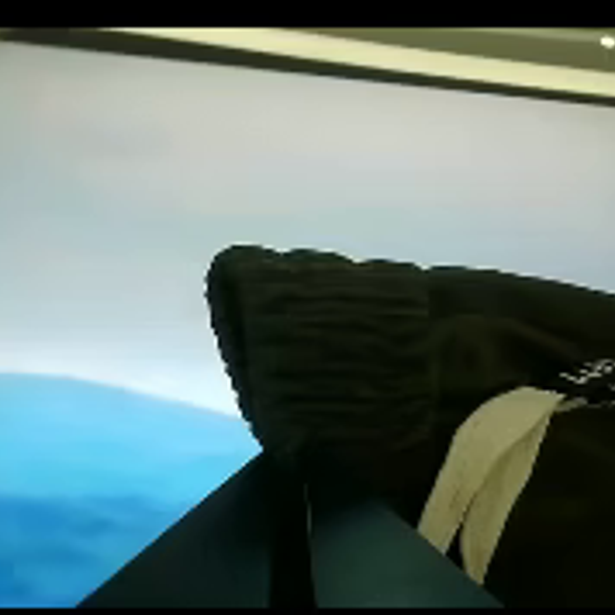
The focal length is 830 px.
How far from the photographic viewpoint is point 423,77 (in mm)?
720

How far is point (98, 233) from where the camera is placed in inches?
22.98

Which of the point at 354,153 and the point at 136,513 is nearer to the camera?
the point at 136,513

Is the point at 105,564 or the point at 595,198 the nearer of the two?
the point at 105,564

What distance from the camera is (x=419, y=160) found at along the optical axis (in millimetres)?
644

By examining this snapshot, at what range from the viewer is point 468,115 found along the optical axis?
684 millimetres

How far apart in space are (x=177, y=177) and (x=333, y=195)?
0.118m

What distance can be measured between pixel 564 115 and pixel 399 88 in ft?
0.446

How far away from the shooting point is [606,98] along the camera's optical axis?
2.303ft

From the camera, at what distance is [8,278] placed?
1.813 feet

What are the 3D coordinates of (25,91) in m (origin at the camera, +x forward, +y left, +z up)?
(0.700, 0.239, 0.184)

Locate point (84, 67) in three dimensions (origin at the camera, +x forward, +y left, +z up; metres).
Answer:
(0.726, 0.196, 0.211)

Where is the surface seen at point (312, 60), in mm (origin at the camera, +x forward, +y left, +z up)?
(735, -4, 217)

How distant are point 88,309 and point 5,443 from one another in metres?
0.109

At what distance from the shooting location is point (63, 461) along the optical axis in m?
0.455

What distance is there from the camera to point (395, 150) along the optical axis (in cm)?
65.2

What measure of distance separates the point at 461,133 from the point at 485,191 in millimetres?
72

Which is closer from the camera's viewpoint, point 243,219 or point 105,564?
point 105,564

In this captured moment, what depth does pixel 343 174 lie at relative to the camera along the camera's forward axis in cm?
63.2

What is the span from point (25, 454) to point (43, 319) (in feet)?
0.340

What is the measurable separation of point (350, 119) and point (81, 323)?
286 mm
